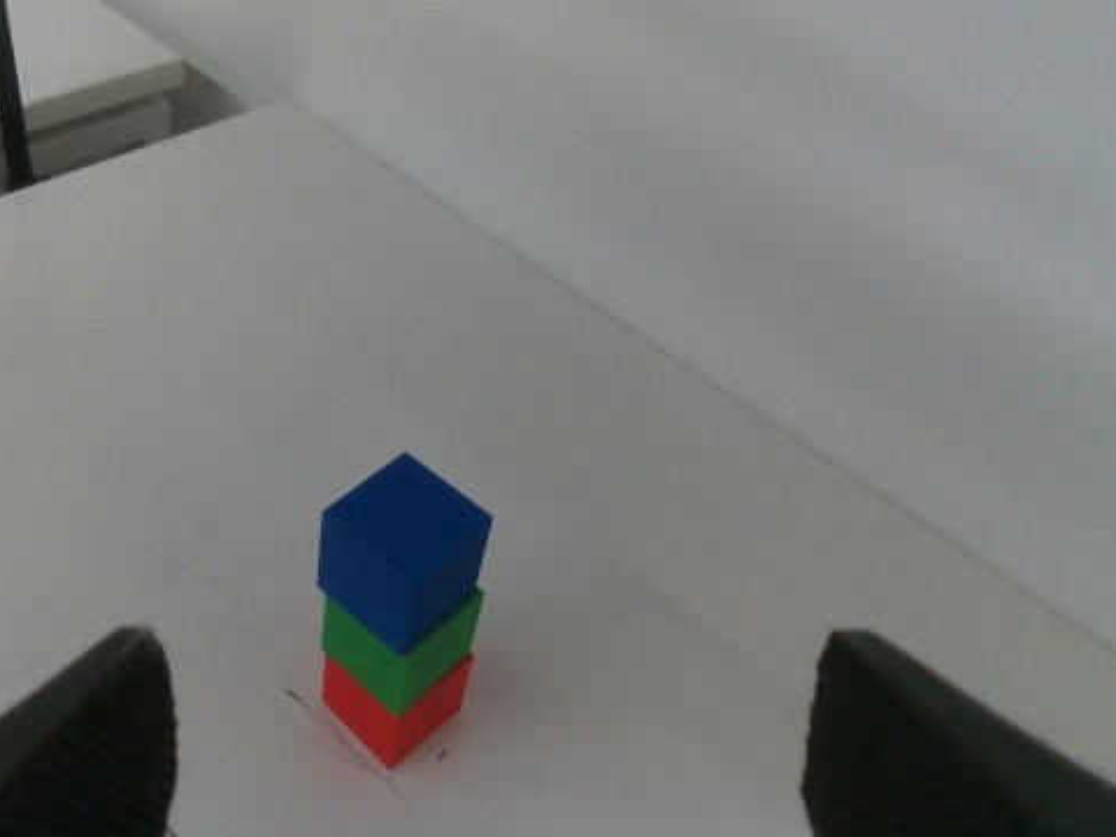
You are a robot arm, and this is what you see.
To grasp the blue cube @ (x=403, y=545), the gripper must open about 0.067 meters.
